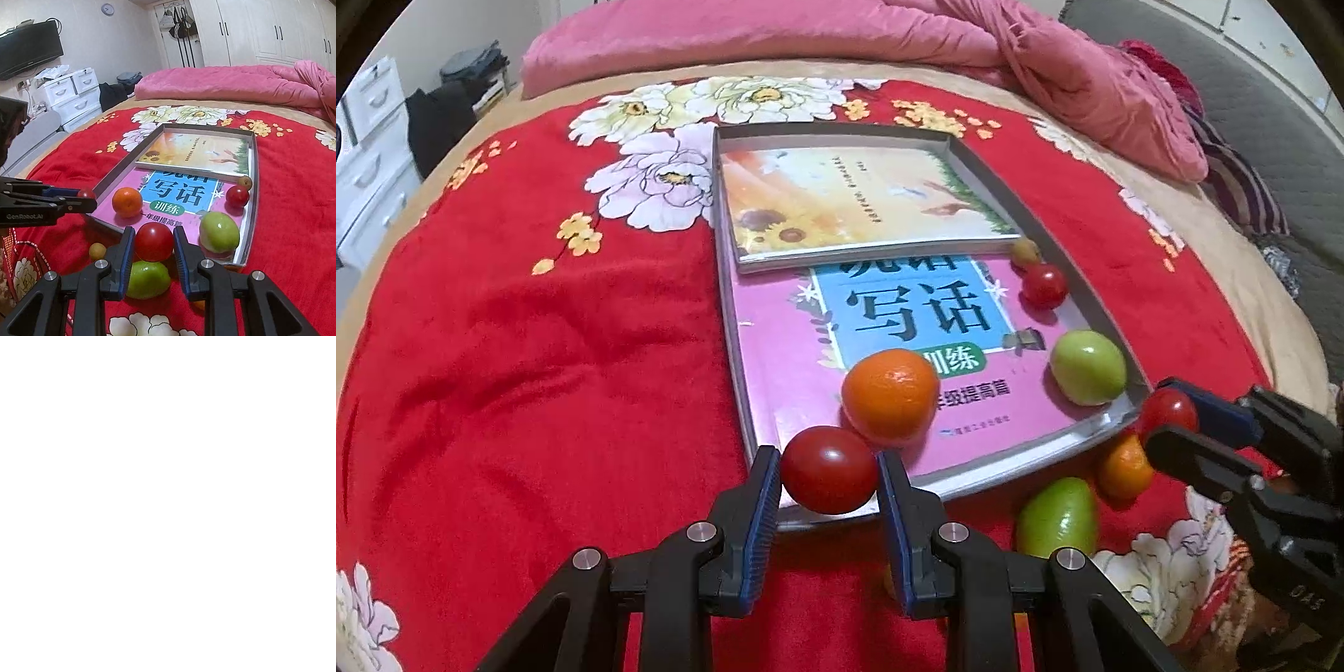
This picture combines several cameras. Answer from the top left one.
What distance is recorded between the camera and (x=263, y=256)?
0.493 feet

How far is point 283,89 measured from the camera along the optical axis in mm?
532

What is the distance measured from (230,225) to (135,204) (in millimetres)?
119

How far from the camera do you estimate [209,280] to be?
0.063 metres

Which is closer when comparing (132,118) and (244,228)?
(244,228)

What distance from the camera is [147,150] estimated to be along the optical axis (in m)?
0.362

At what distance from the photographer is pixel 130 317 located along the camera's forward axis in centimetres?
12.1

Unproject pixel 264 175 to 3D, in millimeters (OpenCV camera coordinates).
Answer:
(165, 9, 257)

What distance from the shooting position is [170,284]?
15.1 centimetres

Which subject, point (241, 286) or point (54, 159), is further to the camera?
point (54, 159)

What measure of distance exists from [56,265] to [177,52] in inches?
143.01

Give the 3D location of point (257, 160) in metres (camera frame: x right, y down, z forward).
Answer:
(0.145, -0.015, 0.251)

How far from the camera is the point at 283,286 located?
0.114 m

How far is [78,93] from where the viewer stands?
1289 millimetres

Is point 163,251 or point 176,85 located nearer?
point 163,251

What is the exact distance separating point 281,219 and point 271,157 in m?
0.149

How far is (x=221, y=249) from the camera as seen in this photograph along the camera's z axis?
14.9 cm

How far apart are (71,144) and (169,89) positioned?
0.513 m

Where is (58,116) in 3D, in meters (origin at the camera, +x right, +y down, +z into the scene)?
(-0.852, -0.434, 1.118)

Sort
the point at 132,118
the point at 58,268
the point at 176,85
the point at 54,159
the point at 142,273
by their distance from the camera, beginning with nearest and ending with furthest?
1. the point at 142,273
2. the point at 58,268
3. the point at 54,159
4. the point at 132,118
5. the point at 176,85

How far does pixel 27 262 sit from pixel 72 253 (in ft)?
0.339

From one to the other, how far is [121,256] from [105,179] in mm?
205

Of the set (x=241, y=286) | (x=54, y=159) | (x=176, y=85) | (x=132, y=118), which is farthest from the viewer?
(x=176, y=85)
